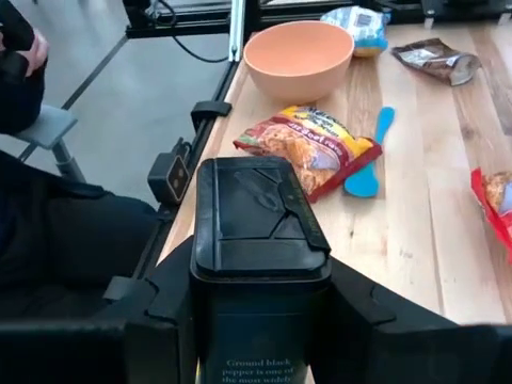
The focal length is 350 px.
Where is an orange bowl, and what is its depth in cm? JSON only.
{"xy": [297, 54], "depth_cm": 52.5}
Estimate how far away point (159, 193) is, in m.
0.403
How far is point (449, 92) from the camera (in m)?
0.472
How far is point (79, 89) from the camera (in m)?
2.409
